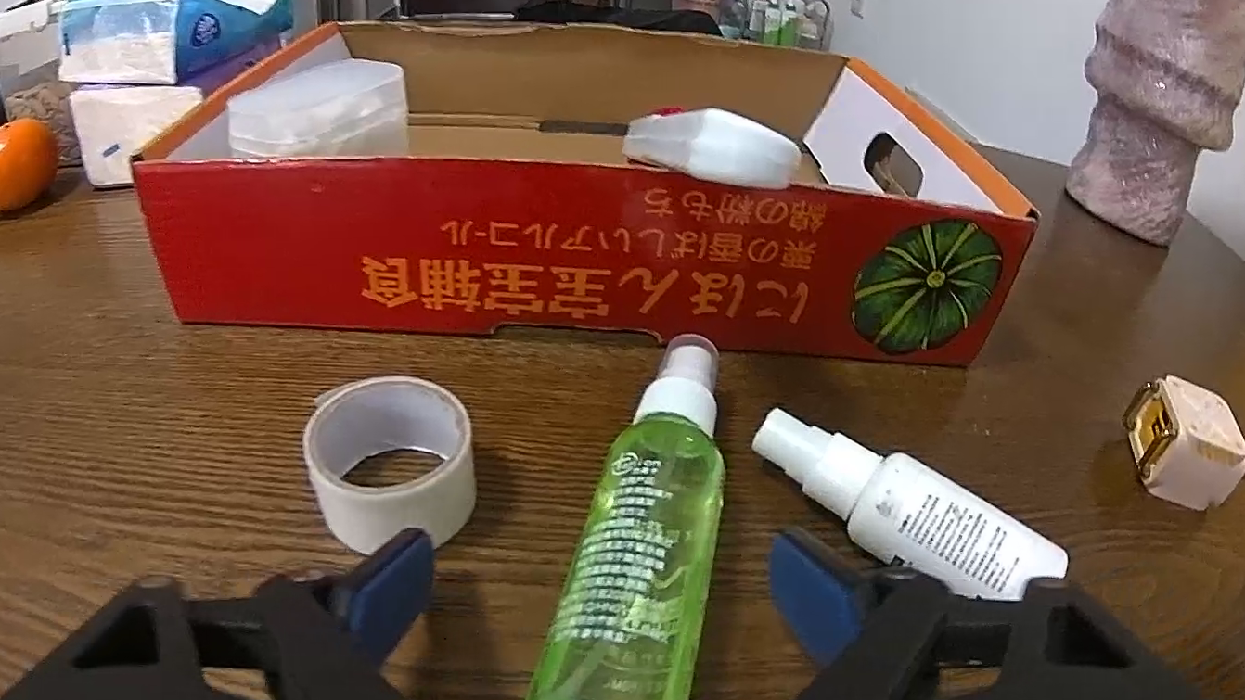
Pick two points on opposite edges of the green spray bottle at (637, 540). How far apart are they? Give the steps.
True size ≈ 3.0 cm
Opposite edges: (585, 523), (712, 565)
Size in pixels = √((712 - 585)² + (565 - 523)²) = 134 px
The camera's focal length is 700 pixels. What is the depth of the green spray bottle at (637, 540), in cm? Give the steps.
Depth = focal length · true size / size in pixels = 700 · 3.0 / 134 = 15.7 cm
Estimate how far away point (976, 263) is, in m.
0.22
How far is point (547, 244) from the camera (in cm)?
22.1
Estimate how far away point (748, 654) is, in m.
0.16
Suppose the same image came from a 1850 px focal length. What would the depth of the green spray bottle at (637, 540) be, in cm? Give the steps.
Depth = focal length · true size / size in pixels = 1850 · 3.0 / 134 = 41.4 cm
